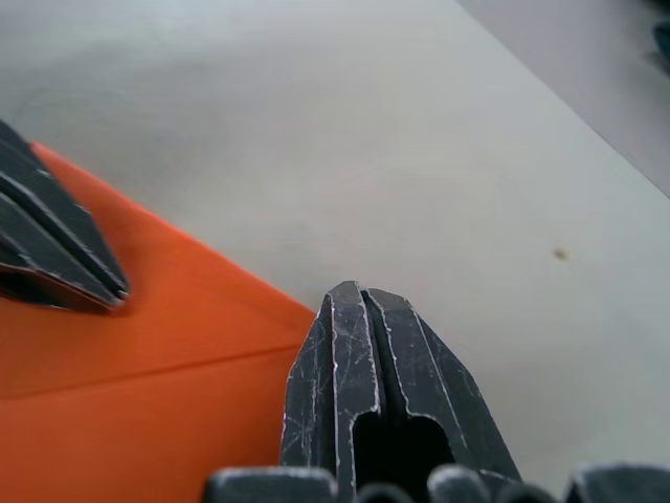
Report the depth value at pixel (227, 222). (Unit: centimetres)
11.6 cm
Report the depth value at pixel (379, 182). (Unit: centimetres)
12.7 cm
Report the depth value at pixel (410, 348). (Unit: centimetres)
6.8 cm
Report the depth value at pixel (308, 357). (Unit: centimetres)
6.9 cm
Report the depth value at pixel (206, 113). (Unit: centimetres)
13.7 cm
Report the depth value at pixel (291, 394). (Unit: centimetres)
6.4 cm
